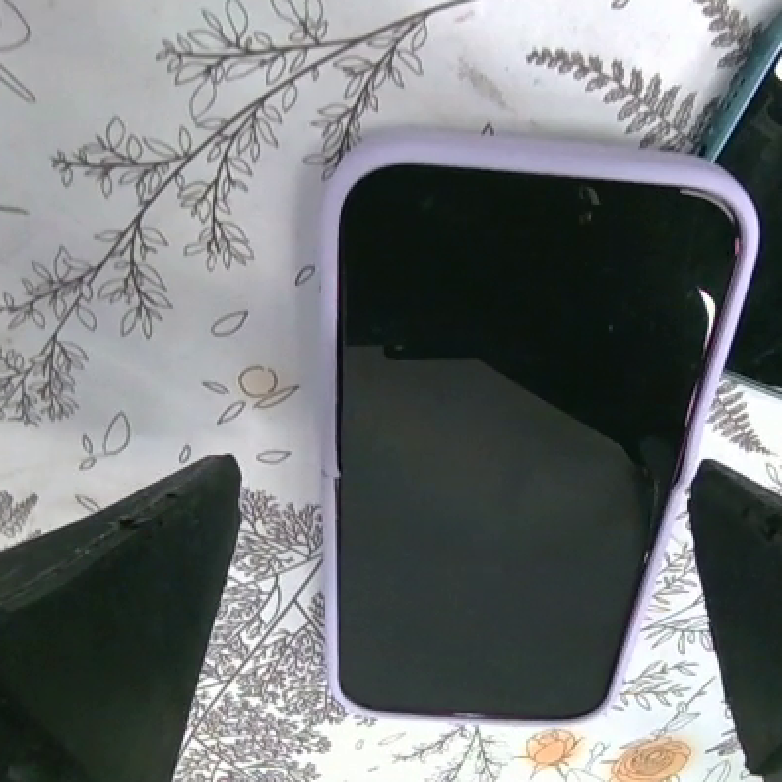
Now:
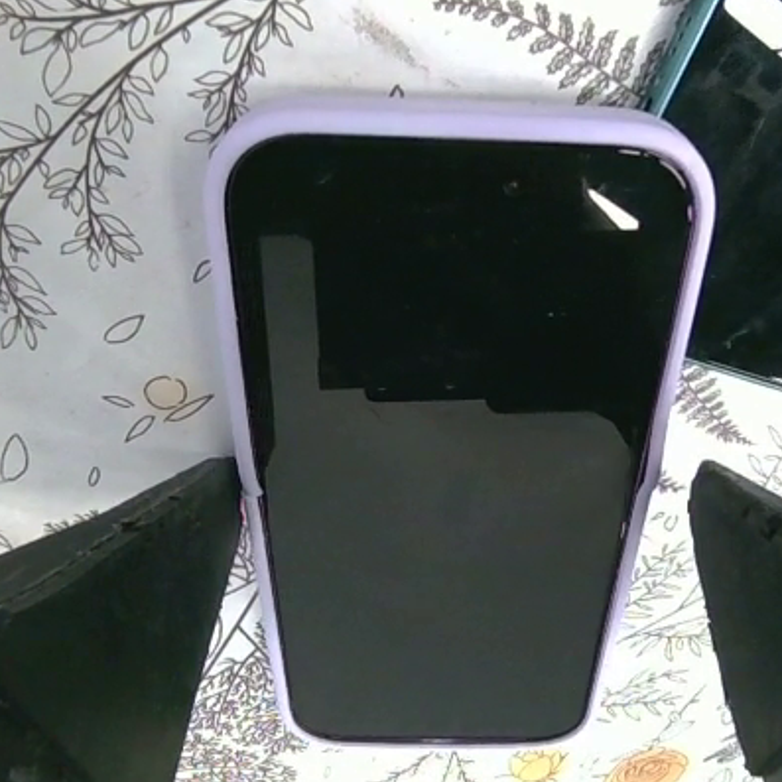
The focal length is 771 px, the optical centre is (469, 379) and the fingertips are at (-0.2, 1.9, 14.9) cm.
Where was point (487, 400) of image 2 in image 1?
[544, 400]
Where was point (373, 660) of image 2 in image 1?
[419, 634]
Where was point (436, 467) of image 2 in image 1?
[496, 457]
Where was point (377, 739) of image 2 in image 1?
[412, 711]
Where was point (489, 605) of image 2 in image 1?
[530, 586]
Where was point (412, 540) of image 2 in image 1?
[468, 523]
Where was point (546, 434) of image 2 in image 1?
[596, 432]
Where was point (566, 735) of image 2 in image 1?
[587, 715]
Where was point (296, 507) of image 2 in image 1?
[364, 490]
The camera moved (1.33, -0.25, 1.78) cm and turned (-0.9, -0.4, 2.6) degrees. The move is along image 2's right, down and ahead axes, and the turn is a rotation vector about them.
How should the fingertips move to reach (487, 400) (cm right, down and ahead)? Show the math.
In image 1: (544, 400)
Lens distortion: small
With the camera's turn undone = (544, 400) rotated by (0.9, 0.4, -2.6) degrees = (550, 384)
Parallax in x = 550 - 487 = 63 px
Pixels from centre = 550 - 469 = 81 px
Depth = (focal length * move right - pixels from centre * move ahead) / parallax = (771 * 1.33 - 81 * 1.78) / 63 = (1025.43 - 144.18) / 63 = 881.25 / 63 = 14.0 cm
Right of the camera = (x - centre x) * depth / focal length = (487 - 469) * 14.0 / 771 = 0.3 cm
Down from the camera = (y - centre y) * depth / focal length = (400 - 379) * 14.0 / 771 = 0.4 cm
From the fingertips = (right, down, depth) - fingertips = (0.3, 0.4, 14.0) - (-0.2, 1.9, 14.9) = (0.5, -1.5, -0.9) cm
If I closed now, would that point be between the fingertips? maybe
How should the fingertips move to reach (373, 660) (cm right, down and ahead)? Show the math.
In image 1: (419, 634)
Lens distortion: small
With the camera's turn undone = (419, 634) rotated by (0.9, 0.4, -2.6) degrees = (436, 622)
Parallax in x = 436 - 373 = 63 px
Pixels from centre = 436 - 469 = -33 px
Depth = (focal length * move right - pixels from centre * move ahead) / parallax = (771 * 1.33 - (-33) * 1.78) / 63 = (1025.43 - (-58.74)) / 63 = 1084.17 / 63 = 17.2 cm
Right of the camera = (x - centre x) * depth / focal length = (373 - 469) * 17.2 / 771 = -2.1 cm
Down from the camera = (y - centre y) * depth / focal length = (660 - 379) * 17.2 / 771 = 6.3 cm
From the fingertips = (right, down, depth) - fingertips = (-2.1, 6.3, 17.2) - (-0.2, 1.9, 14.9) = (-1.9, 4.4, 2.3) cm
If I closed now, would that point be between the fingertips? no
